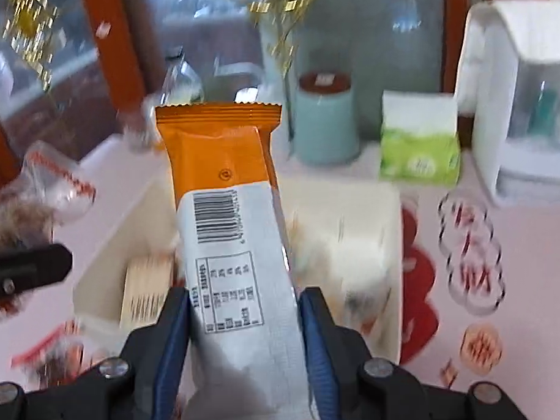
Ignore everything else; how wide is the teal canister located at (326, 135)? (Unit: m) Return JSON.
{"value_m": 0.099}
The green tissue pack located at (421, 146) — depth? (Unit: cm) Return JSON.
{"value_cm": 51.4}
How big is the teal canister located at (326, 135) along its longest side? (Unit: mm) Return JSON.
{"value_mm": 153}
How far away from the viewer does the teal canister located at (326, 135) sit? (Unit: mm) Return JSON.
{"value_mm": 577}
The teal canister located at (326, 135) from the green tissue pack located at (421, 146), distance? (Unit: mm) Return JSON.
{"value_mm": 151}
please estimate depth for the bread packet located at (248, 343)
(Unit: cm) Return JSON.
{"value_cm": 10.3}
